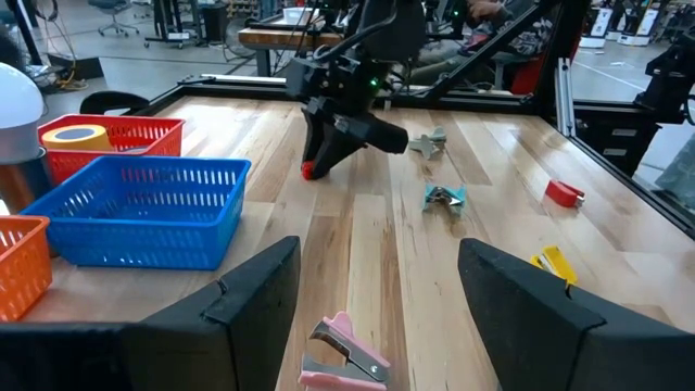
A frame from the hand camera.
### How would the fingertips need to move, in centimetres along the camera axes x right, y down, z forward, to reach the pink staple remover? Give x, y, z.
(-0.2, 9.2, 11.0)

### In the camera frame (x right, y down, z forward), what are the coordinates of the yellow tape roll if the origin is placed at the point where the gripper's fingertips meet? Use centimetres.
(-31.6, -9.0, 29.3)

